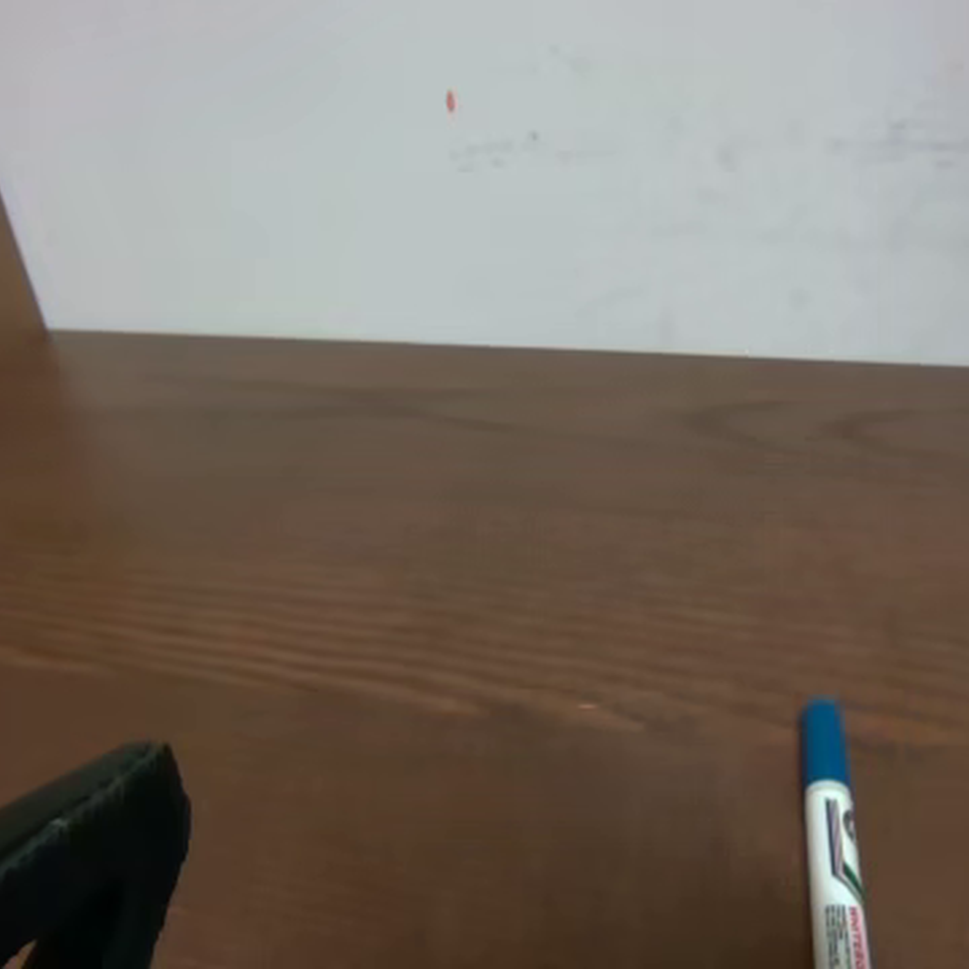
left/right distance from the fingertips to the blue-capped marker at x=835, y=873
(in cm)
My estimate is 7.3cm right.
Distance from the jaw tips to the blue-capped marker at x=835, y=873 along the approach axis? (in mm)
Looks like 105mm.
